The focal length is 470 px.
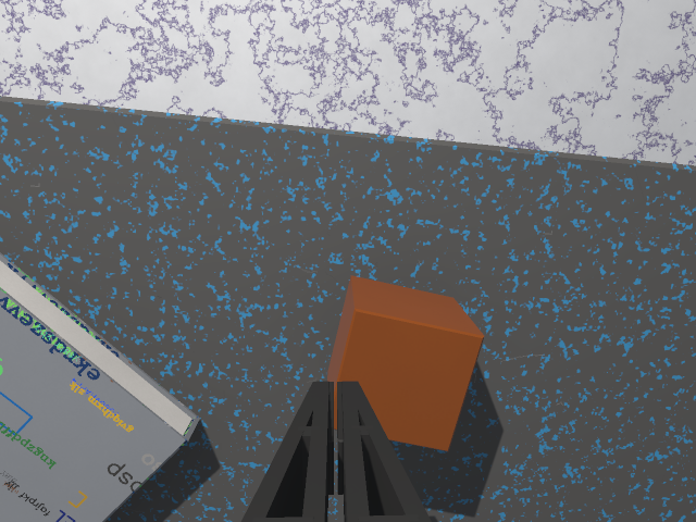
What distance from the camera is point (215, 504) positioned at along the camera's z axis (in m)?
0.21

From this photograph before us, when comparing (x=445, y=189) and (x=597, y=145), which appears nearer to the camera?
(x=445, y=189)

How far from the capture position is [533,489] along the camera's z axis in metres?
0.21

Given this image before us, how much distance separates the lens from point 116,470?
188mm

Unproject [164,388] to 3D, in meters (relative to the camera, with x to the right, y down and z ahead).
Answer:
(-0.078, 0.054, 0.199)

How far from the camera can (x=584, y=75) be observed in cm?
87.7

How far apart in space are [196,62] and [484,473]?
861mm

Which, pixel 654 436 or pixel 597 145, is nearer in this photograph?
pixel 654 436

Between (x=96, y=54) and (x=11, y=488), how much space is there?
2.855 feet

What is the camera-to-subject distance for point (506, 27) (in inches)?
33.70

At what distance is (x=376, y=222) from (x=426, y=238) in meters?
0.02

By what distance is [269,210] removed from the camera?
0.18 m

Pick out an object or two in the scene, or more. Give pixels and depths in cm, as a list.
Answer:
- block (407,359): 15.2 cm

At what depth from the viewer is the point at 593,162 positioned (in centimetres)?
18.2

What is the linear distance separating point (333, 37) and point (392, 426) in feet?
2.74

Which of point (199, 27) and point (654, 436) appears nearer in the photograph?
point (654, 436)

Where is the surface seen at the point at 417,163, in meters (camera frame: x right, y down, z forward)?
(0.027, -0.037, 0.181)

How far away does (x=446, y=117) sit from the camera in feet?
2.92
